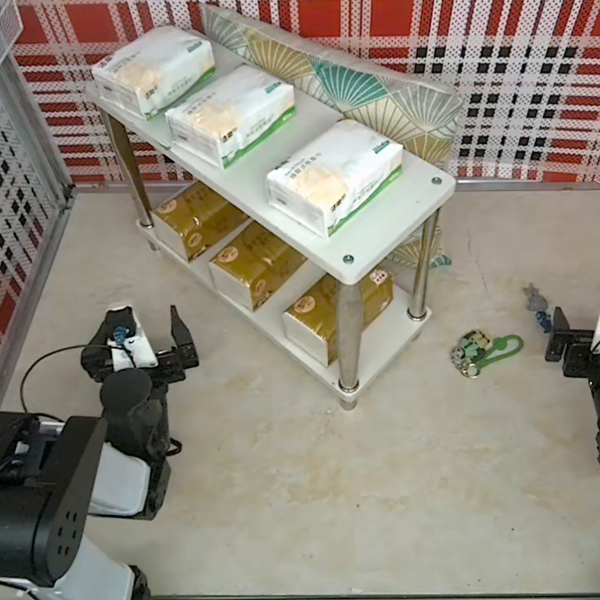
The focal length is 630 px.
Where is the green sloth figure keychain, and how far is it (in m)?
(474, 350), 0.989 m
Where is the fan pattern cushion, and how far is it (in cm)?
(427, 113), 80.8 cm
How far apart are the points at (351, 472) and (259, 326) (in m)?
0.252
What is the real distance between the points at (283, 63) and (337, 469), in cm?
57.8
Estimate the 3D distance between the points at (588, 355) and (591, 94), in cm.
52.4
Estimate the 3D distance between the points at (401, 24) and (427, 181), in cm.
38.9
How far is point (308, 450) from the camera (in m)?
0.905
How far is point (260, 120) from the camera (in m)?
0.780
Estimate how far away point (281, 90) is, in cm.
79.2
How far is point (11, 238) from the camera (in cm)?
110.8
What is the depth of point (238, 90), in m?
0.775
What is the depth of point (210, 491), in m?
0.882
